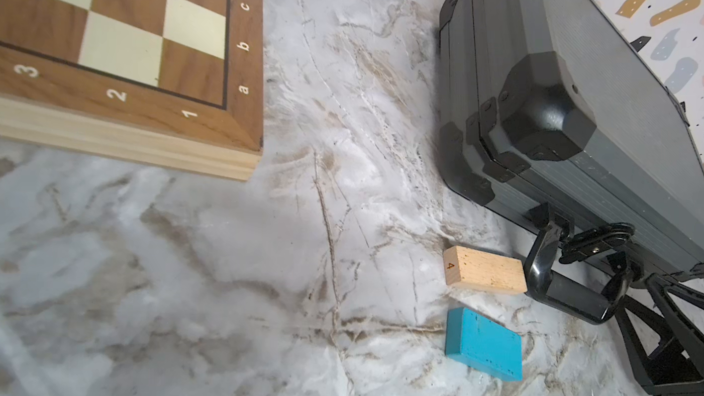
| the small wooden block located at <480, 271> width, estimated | 0.028 m |
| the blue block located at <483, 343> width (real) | 0.033 m |
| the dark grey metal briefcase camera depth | 0.207 m |
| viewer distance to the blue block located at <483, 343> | 0.221 m |
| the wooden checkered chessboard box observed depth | 0.131 m |
